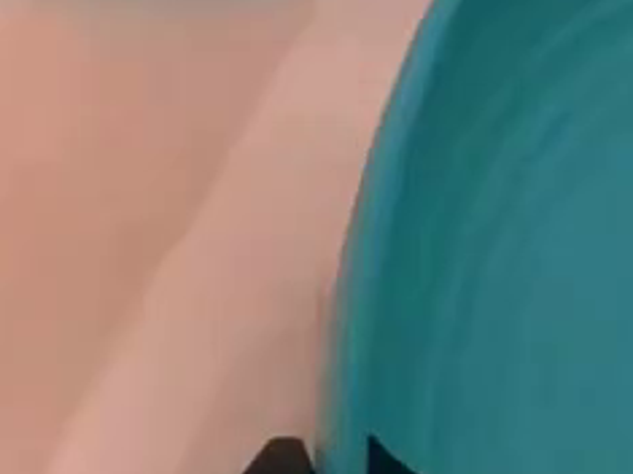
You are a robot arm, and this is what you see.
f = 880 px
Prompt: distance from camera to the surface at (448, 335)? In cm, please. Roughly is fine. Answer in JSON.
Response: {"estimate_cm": 13}

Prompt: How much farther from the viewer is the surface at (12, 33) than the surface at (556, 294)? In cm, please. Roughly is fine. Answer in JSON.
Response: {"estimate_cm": 9}

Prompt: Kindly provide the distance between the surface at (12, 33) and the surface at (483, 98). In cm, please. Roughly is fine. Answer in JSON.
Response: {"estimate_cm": 14}

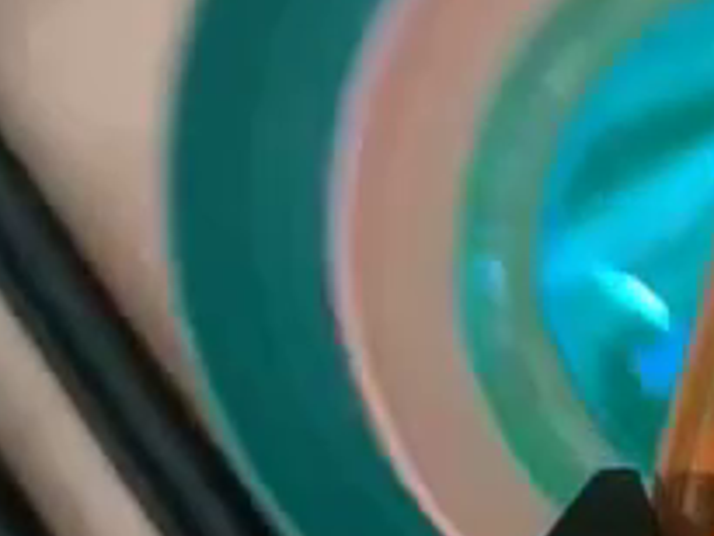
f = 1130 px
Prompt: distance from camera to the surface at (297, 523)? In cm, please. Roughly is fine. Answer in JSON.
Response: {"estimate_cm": 26}

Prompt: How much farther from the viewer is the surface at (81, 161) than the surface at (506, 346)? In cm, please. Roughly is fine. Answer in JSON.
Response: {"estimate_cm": 10}

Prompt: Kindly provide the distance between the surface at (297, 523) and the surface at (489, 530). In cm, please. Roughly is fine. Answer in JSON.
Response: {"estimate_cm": 5}

